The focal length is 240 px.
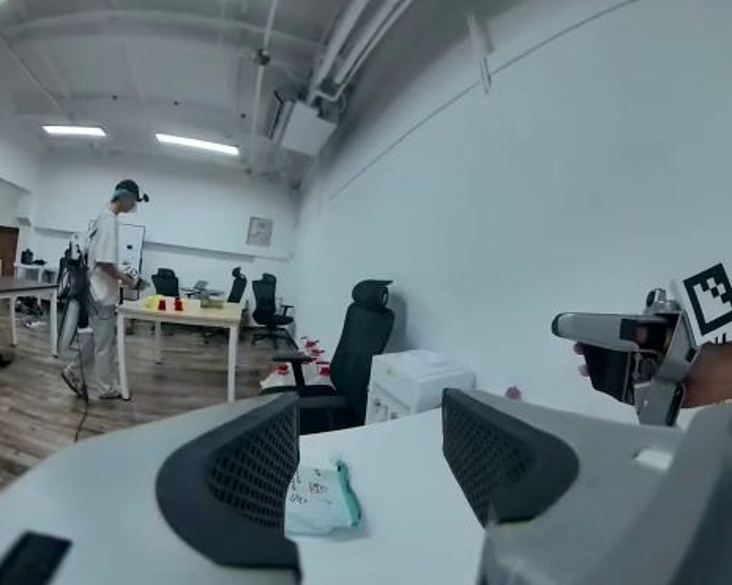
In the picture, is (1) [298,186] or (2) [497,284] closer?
(2) [497,284]

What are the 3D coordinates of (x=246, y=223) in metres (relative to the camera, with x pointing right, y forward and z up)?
(-2.397, 4.410, 1.363)

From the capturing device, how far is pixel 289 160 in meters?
3.811

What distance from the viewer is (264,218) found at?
454.8cm

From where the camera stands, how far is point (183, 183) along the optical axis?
3.716 meters

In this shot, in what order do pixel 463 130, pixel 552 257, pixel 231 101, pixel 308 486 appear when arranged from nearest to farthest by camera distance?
pixel 308 486 < pixel 552 257 < pixel 463 130 < pixel 231 101

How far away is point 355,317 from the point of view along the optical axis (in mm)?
1476

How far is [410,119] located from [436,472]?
1.843m

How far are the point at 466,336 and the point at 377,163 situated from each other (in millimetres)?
1531

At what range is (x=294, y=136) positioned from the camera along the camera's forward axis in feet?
8.547

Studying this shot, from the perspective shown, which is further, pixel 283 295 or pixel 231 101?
pixel 283 295

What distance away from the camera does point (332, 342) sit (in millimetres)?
2328

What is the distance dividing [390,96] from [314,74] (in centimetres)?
76.6

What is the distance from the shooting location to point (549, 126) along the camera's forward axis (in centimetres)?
60.6

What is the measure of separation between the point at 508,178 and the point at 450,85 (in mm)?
796

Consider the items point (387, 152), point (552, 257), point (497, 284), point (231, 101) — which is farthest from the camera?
point (231, 101)

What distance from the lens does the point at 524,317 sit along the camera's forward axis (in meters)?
0.726

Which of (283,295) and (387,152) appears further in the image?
(283,295)

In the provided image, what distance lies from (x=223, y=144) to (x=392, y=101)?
8.547ft

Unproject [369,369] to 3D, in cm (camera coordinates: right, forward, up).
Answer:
(1.8, 114.7, -37.7)

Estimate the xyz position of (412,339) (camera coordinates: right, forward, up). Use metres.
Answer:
(0.247, 1.262, -0.256)

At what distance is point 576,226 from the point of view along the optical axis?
0.569 meters

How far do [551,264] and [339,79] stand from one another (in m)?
2.075
